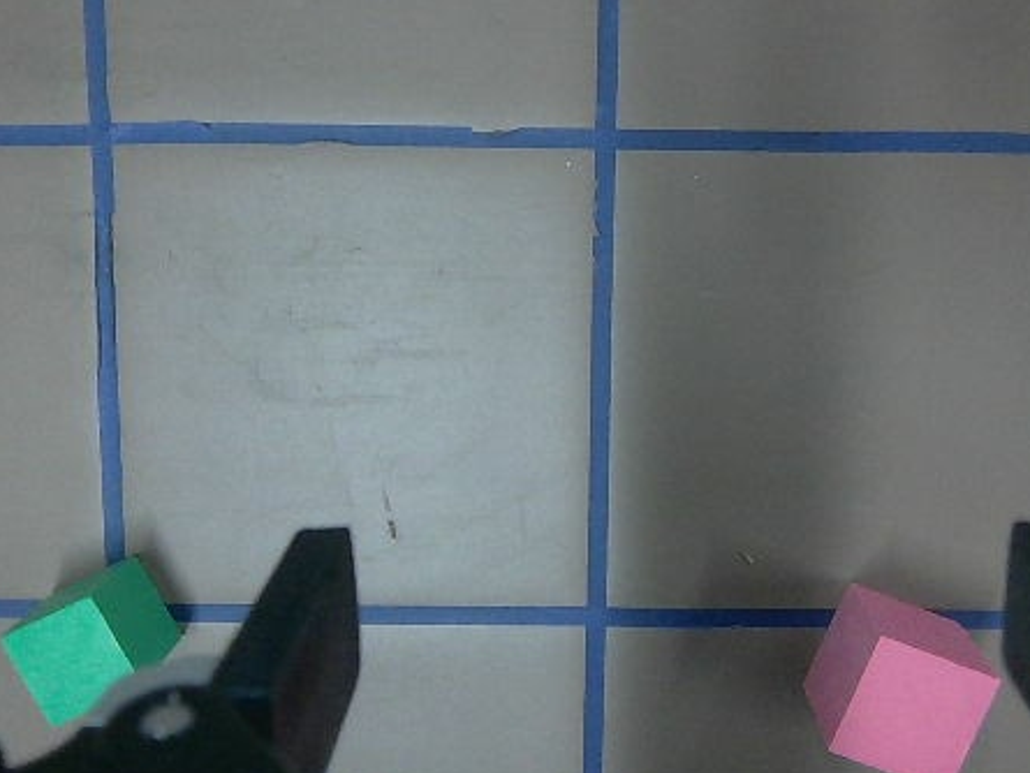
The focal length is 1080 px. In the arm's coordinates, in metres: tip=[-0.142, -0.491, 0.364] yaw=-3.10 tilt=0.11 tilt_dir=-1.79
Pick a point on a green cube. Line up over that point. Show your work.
Green cube: at (103, 628)
Spot straight below the gripper: (623, 288)
Offset right in the image ≈ -0.235 m
Offset up in the image ≈ -0.143 m
Image right, in the arm's axes = (cos(yaw), sin(yaw)) = (cos(-3.10), sin(-3.10)) = (-0.999, -0.042)
Image up, in the arm's axes = (-sin(yaw), cos(yaw)) = (0.042, -0.999)
Move = offset right × image right + offset up × image up = -0.235 × (-0.999, -0.042) + (-0.143) × (0.042, -0.999) = (0.229, 0.153) m
New position = tip + move = (-0.142, -0.491) + (0.229, 0.153) = (0.087, -0.338) m
Distance to move = √(0.229² + 0.153²) = 0.275 m
Lined up already (within 0.02 m)? 0.275 ≥ 0.02, so no
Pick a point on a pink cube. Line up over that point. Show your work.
Pink cube: at (899, 686)
Spot straight below the gripper: (623, 288)
Offset right in the image ≈ 0.118 m
Offset up in the image ≈ -0.172 m
Image right, in the arm's axes = (cos(yaw), sin(yaw)) = (cos(-3.10), sin(-3.10)) = (-0.999, -0.042)
Image up, in the arm's axes = (-sin(yaw), cos(yaw)) = (0.042, -0.999)
Move = offset right × image right + offset up × image up = 0.118 × (-0.999, -0.042) + (-0.172) × (0.042, -0.999) = (-0.125, 0.167) m
New position = tip + move = (-0.142, -0.491) + (-0.125, 0.167) = (-0.267, -0.324) m
Distance to move = √((-0.125)² + 0.167²) = 0.209 m
Lined up already (within 0.02 m)? 0.209 ≥ 0.02, so no
